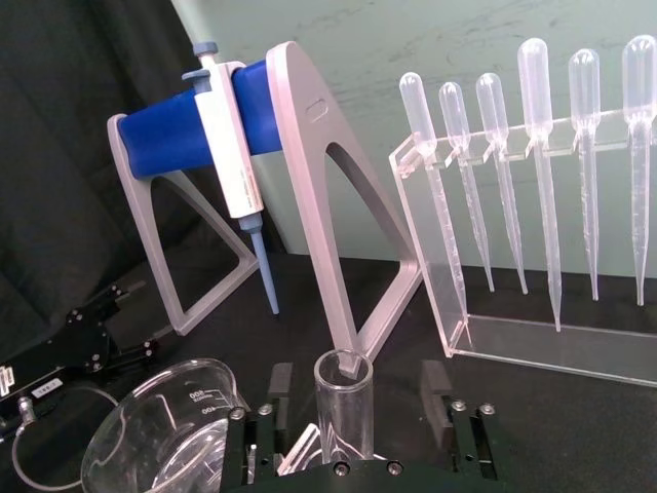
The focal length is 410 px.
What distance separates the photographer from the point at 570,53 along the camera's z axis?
537mm

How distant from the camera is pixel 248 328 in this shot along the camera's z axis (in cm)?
51.7

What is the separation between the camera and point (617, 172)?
0.577 meters

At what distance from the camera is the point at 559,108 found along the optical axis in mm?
585

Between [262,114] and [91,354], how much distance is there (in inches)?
10.20

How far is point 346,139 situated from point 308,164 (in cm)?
5.8

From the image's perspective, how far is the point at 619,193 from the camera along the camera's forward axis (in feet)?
1.941

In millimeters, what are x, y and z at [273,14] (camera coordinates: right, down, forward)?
(-100, -431, 744)

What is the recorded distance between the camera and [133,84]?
0.793 metres

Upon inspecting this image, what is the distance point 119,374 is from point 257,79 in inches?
11.18

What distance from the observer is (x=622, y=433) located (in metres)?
0.254

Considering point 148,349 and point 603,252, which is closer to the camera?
point 148,349

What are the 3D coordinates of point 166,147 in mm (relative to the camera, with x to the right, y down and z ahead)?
(-172, -106, 430)

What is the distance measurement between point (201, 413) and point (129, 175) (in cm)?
31.8

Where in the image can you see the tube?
(343, 380)

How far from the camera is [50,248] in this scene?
72.9 cm

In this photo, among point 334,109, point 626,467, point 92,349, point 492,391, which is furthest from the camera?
point 92,349

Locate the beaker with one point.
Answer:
(164, 410)

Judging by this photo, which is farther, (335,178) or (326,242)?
(335,178)
